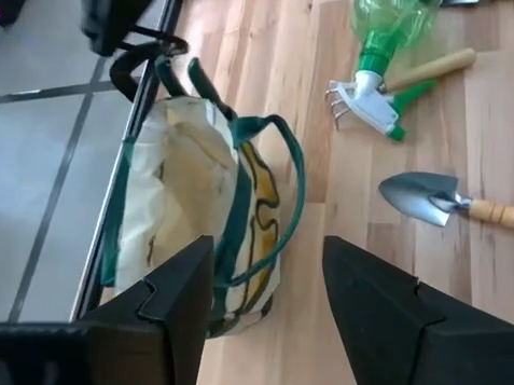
closer to TCP (the sprayer near (x=391, y=26)/the bag near (x=195, y=216)) = bag
the rake near (x=374, y=99) sideways distance from gripper (metres; count right as positive) = +0.13
the trowel near (x=476, y=207) side-to-side offset from the jaws (metres; use signs: + is right) = +0.20
wrist frame vert delta from the gripper's centerline to the rake near (x=374, y=99) (metres; positive means down) = -0.03
